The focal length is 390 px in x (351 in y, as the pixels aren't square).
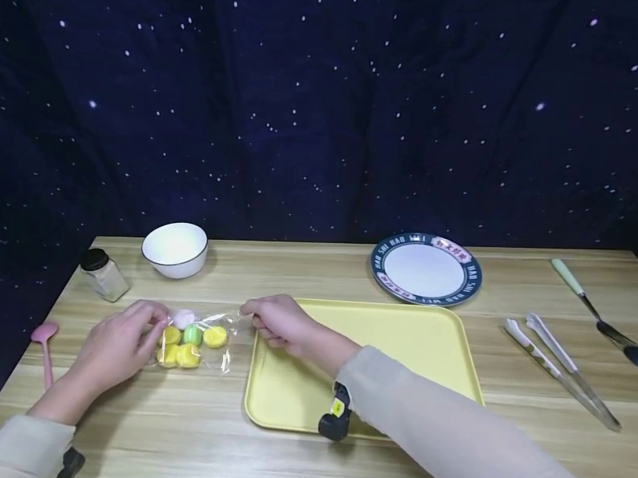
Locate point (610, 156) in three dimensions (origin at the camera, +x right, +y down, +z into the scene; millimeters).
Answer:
(402, -127, 608)

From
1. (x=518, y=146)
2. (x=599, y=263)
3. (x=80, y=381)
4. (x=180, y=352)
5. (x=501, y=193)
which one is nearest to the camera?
(x=80, y=381)

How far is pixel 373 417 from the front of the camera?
41.7 centimetres

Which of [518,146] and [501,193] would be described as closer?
[518,146]

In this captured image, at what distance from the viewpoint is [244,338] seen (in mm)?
581

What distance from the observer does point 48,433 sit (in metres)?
0.367

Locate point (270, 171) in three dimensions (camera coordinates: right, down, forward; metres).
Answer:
(-0.078, -0.118, 0.616)

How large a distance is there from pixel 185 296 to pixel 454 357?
424mm

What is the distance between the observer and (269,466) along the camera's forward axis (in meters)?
0.467

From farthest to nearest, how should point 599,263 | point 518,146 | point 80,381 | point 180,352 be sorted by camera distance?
point 599,263
point 518,146
point 180,352
point 80,381

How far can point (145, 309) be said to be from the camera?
1.634 feet

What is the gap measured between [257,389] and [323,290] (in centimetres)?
20.9

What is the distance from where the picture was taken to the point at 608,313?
661 mm

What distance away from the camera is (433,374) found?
55.1cm

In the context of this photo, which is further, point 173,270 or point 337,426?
point 173,270

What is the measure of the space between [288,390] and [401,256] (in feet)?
1.084

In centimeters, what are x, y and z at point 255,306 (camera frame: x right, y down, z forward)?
(-8.7, 10.1, 52.2)

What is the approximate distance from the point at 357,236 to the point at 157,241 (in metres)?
0.371

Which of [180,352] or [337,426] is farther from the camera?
[180,352]

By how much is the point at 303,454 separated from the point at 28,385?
0.407 metres

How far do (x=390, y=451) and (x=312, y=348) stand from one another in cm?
16.2

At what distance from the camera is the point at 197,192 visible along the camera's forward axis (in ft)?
2.139

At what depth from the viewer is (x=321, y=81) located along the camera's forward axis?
0.517 meters
